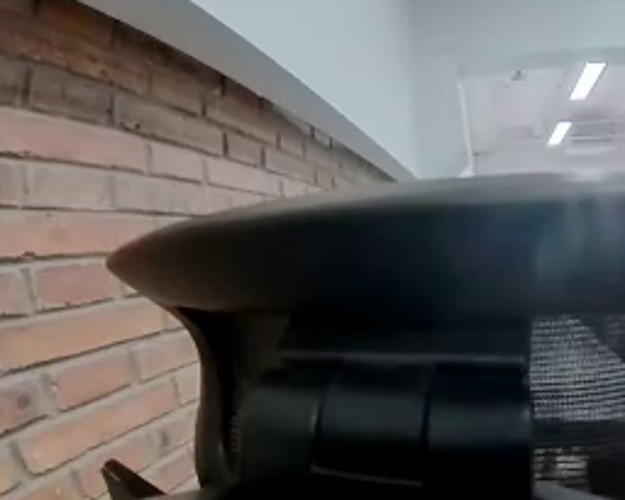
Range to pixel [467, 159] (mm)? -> 1855 millimeters
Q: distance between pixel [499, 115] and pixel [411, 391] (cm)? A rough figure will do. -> 515 centimeters
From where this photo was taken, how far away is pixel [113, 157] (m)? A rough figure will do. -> 0.46 meters
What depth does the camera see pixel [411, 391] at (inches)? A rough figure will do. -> 3 inches
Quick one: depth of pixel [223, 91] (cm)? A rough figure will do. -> 68 centimeters
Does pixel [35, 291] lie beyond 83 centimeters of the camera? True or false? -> false
